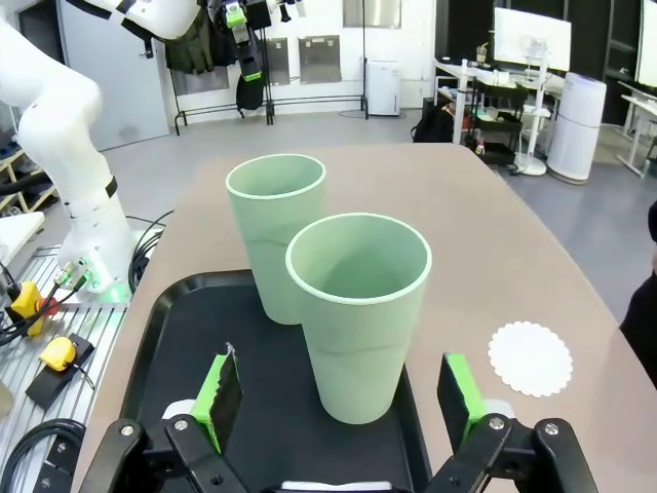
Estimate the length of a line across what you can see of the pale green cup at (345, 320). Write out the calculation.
Actual size ≈ 7.4 cm
Opposite edges: (304, 331), (421, 301)
Size in pixels = sqrt((421 - 304)^2 + (331 - 301)^2) = 121 px
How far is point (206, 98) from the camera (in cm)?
360.0
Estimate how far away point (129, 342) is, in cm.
36.5
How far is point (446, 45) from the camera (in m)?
3.624
